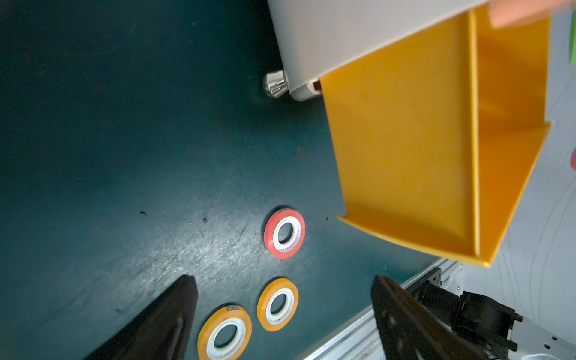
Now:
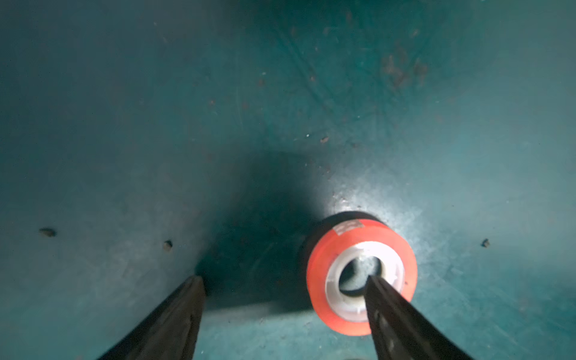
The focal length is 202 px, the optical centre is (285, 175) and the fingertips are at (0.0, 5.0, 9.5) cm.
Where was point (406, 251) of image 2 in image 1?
[301, 221]
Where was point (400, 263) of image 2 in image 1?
[300, 226]
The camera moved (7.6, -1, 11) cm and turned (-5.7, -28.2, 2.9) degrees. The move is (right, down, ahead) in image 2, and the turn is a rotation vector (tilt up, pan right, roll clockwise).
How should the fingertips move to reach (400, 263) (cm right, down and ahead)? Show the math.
Same point in image 1: (300, 226)
Lens distortion: small
With the camera's turn undone = (300, 226) rotated by (5.7, 28.2, -2.9) degrees = (414, 208)
Disparity in y = 208 - 263 = -55 px
Pixels from centre = 208 - 175 = 33 px
Depth = (focal length * move down - pixels from centre * move ahead) / disparity = (202 * (-1) - 33 * 11) / (-55) = (-202 - 363) / (-55) = -565 / (-55) = 10.3 cm
Right of the camera: about 5.9 cm
Down from the camera: about 4.3 cm
From the fingertips = (right, down, depth) - fingertips = (5.9, 4.3, 10.3) - (0.0, 5.0, 9.5) = (5.9, -0.7, 0.8) cm
Between the fingers? no
